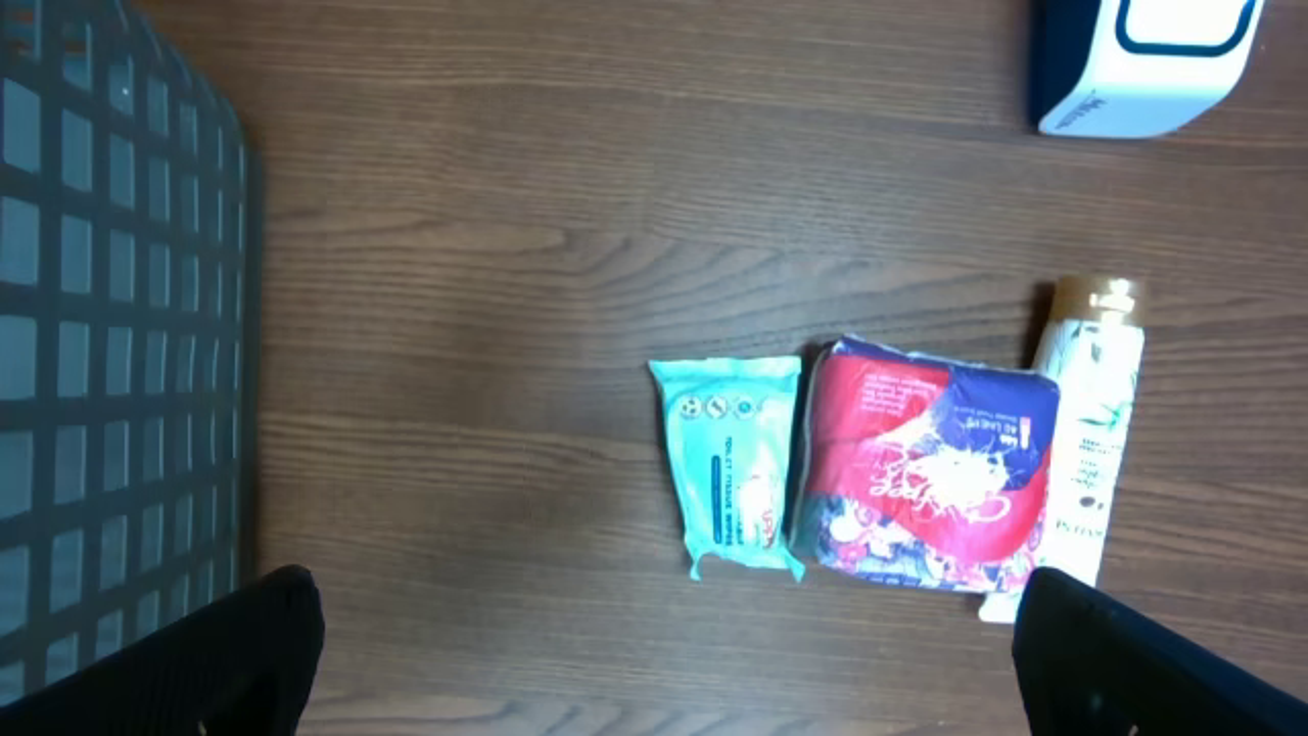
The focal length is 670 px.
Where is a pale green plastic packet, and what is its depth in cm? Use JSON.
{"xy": [728, 397], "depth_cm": 37.9}
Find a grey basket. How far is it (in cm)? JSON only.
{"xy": [129, 170], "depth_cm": 25.4}
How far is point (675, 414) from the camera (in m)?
0.379
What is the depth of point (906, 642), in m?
0.409
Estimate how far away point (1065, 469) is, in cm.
38.0
